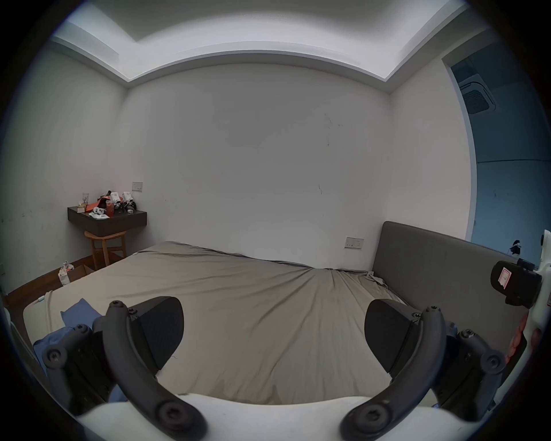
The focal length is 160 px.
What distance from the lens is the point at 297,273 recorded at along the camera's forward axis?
119.1cm

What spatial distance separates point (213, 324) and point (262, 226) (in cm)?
87.6

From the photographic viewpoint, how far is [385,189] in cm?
125.6

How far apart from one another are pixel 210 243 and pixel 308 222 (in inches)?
33.96

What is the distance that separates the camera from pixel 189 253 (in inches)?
46.71

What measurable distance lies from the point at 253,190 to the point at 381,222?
117.2 centimetres

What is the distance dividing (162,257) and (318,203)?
128.4 cm

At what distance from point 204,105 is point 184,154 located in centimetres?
50.7

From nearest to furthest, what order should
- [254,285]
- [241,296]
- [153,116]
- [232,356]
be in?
1. [232,356]
2. [241,296]
3. [254,285]
4. [153,116]

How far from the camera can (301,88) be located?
3.761 ft

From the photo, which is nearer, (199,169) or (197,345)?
(197,345)

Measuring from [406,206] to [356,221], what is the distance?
1.522 ft

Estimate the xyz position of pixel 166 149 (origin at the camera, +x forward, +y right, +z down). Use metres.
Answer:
(1.233, -1.035, -0.683)

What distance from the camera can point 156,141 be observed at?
1.217 meters

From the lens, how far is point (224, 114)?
1.190 m

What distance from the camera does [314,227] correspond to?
4.335 ft

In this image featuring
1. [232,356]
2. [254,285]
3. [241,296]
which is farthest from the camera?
[254,285]

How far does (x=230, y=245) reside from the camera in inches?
53.30

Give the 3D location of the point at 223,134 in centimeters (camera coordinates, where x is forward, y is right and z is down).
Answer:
(122.1, -44.7, -73.6)

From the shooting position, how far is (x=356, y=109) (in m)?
1.161

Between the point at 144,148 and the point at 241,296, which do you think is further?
the point at 144,148

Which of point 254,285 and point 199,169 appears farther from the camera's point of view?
point 199,169

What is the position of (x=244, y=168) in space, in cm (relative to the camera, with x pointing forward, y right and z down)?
(126.3, -25.4, -42.8)
